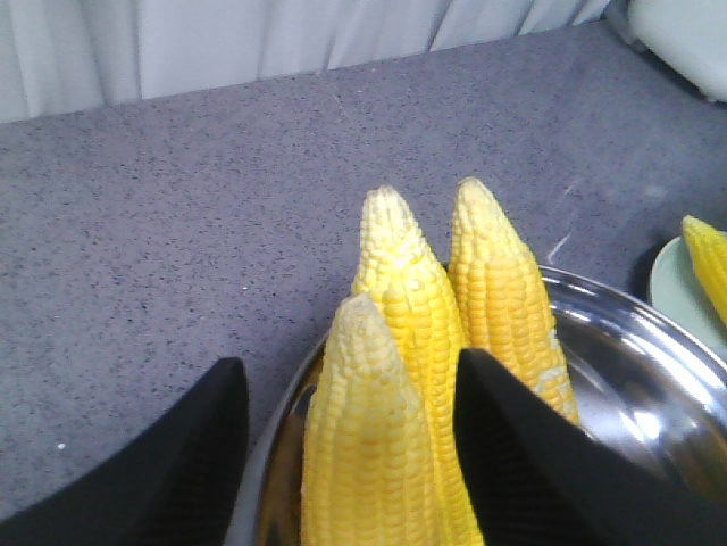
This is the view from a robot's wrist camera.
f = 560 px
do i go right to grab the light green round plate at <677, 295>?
Yes.
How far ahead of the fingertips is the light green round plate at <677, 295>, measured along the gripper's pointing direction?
That'd be 319 millimetres.
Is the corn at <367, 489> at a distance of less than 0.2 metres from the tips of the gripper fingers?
Yes.
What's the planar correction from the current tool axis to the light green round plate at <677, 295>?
You'd move 277 millimetres right and 136 millimetres down.
